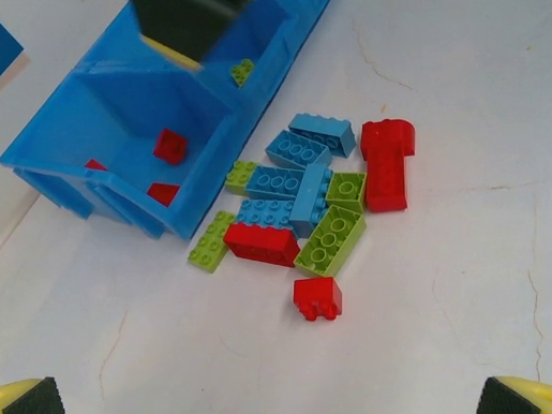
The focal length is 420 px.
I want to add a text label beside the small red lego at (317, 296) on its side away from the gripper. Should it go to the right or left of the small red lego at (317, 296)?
right

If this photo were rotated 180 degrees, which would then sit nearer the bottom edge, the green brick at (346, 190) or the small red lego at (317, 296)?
the green brick

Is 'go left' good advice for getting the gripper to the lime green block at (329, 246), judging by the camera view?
no

